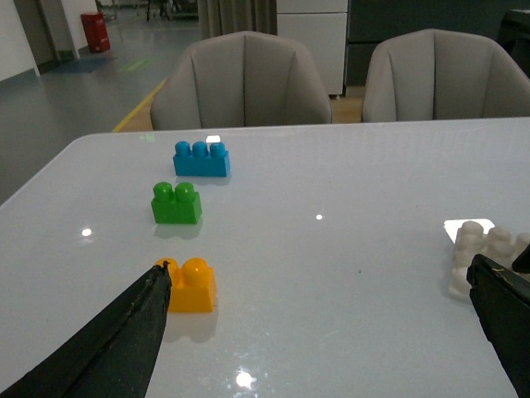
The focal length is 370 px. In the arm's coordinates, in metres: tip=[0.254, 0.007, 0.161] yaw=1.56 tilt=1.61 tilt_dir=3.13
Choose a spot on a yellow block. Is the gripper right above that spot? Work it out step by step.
Yellow block: pixel (191, 287)
Where the gripper would land: below the image
Error right in the image ≈ -0.092 m
Error up in the image ≈ 0.208 m
Image right, in the arm's axes = (cos(yaw), sin(yaw)) = (cos(1.56), sin(1.56)) = (0.011, 1.000)
Image up, in the arm's axes = (-sin(yaw), cos(yaw)) = (-1.000, 0.011)
Move = error right × image right + error up × image up = -0.092 × (0.011, 1.000) + 0.208 × (-1.000, 0.011) = (-0.209, -0.090) m
Goal = tip + move = (0.254, 0.007) + (-0.209, -0.090) = (0.045, -0.083) m
Distance to move = √((-0.209)² + (-0.090)²) = 0.228 m
Lined up (within 0.02 m)? 0.228 ≥ 0.02, so no
